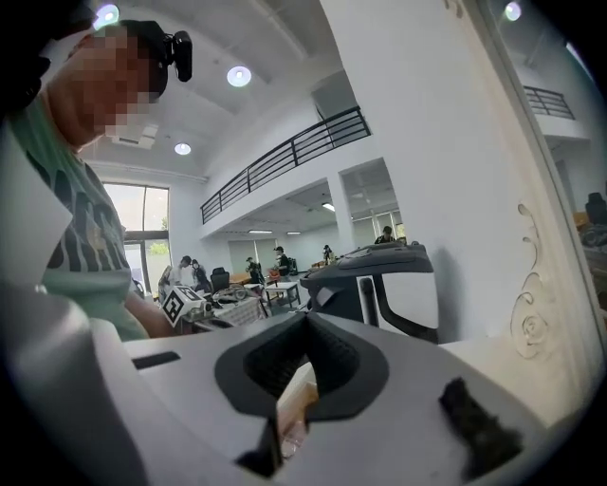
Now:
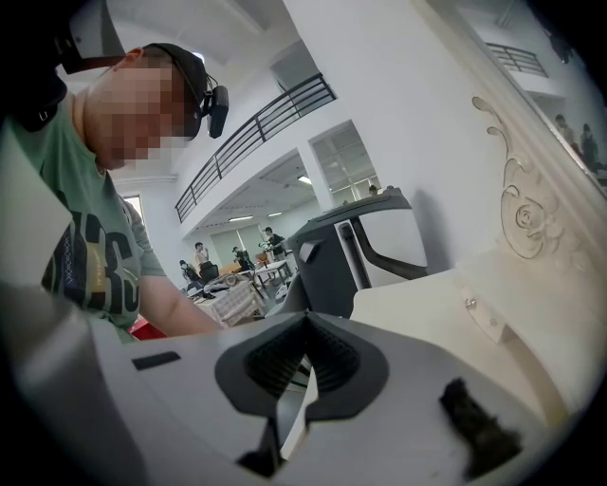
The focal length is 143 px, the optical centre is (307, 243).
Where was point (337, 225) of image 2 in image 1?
[359, 278]
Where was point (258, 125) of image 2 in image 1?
[293, 149]
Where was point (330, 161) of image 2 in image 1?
[356, 192]
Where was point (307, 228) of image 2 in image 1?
[329, 273]
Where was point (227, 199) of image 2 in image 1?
[251, 213]
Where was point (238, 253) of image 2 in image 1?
[251, 264]
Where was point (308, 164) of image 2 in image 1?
[335, 194]
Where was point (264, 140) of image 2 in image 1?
[296, 164]
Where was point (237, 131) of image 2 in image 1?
[272, 150]
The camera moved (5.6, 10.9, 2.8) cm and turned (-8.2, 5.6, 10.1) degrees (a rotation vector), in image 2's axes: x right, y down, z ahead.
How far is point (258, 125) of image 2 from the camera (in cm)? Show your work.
In image 1: (293, 149)
Lens distortion: too large to triangulate
Estimated depth ~ 249.5 cm
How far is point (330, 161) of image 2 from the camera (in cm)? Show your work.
In image 1: (356, 192)
Lens distortion: too large to triangulate
Estimated depth ~ 351.8 cm
